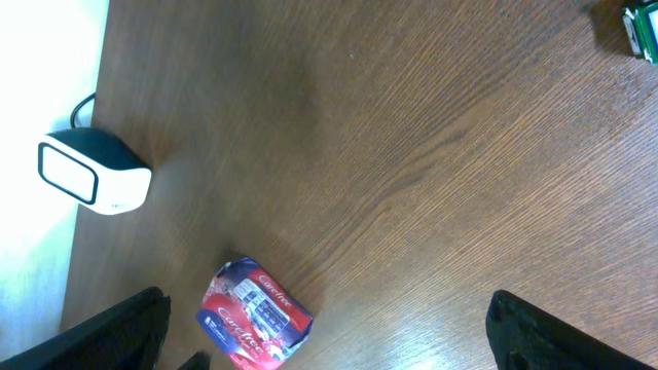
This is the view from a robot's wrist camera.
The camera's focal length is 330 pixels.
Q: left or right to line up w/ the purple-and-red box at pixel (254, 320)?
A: left
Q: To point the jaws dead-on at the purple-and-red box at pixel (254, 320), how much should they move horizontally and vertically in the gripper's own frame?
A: 0.084 m left, then 0.230 m down
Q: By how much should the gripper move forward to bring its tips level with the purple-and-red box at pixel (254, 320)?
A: 0.210 m
